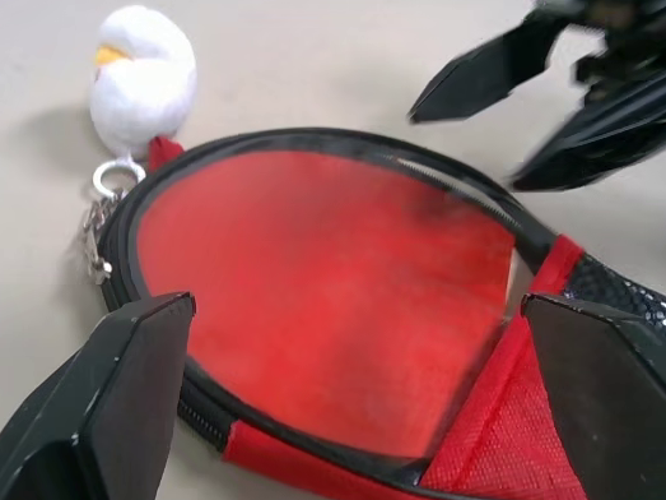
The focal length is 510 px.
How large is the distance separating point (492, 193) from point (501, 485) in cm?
14.9

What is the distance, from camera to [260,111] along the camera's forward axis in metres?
0.287

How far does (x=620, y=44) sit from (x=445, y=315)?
4.65 inches

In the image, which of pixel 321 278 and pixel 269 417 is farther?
pixel 321 278

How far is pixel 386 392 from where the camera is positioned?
0.158 m

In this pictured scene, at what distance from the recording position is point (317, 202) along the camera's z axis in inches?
8.73

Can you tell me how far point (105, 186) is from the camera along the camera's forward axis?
0.703ft

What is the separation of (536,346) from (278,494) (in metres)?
0.078

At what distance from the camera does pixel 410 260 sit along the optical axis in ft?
0.682

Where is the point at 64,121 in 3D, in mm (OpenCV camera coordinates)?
(-132, -63, 245)

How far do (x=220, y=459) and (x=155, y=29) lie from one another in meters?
0.169

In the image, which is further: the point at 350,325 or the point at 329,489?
the point at 350,325

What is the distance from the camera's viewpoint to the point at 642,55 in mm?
181

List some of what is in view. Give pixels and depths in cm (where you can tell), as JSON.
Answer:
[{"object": "black mesh pocket", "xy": [662, 316]}, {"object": "small white plush chick charm", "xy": [141, 79], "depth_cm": 20.5}]

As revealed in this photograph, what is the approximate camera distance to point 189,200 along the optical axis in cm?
20.1

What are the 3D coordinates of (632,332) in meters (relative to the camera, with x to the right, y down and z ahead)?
(0.044, 0.012, 0.075)

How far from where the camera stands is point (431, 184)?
0.251 metres
